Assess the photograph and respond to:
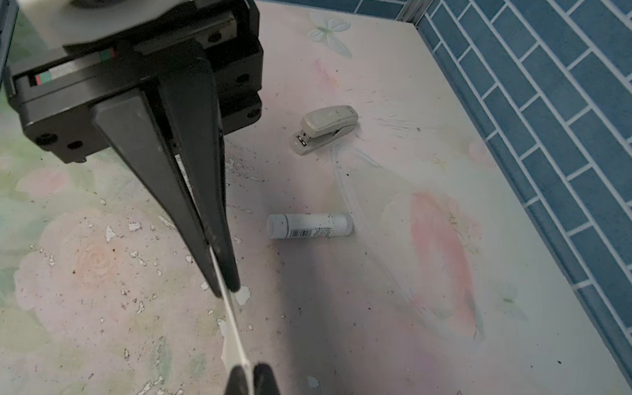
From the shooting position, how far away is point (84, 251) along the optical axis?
0.323m

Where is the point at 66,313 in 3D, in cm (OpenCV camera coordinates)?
(-21.8, 9.6, 29.5)

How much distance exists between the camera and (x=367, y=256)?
464mm

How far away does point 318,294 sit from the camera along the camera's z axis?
1.348 ft

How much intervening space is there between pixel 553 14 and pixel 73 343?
2.447 feet

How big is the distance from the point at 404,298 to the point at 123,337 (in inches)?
11.91

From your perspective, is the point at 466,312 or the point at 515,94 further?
the point at 515,94

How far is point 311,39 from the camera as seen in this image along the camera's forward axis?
25.20 inches

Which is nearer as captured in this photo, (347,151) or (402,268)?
(402,268)

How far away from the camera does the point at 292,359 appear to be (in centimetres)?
36.7

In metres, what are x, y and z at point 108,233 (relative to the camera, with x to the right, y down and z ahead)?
(-0.207, 0.034, 0.341)

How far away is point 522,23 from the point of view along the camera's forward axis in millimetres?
660

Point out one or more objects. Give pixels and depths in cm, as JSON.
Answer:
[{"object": "white glue stick", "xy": [309, 224], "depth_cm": 42.1}, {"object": "grey stapler", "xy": [327, 123], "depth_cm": 48.3}]

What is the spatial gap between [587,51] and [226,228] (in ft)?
2.080

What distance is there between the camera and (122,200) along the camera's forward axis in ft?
1.191

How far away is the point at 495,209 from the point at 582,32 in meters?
0.260

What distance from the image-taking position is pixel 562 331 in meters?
0.534

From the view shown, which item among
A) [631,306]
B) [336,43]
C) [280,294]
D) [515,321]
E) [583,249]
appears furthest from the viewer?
[336,43]
